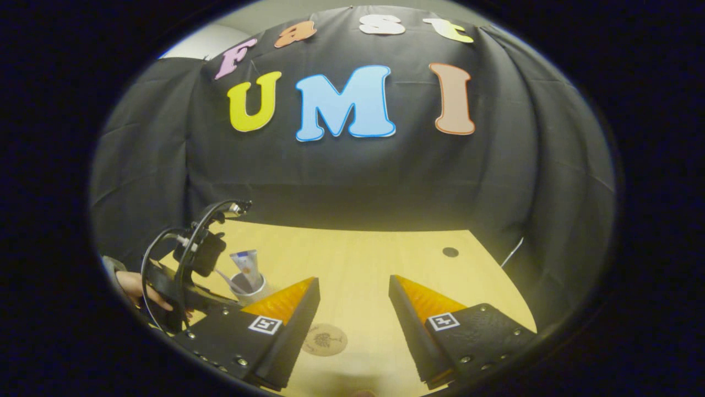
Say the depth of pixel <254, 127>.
61.7cm

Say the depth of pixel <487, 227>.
52.7cm

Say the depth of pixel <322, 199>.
67.4cm

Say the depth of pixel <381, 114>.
49.0cm

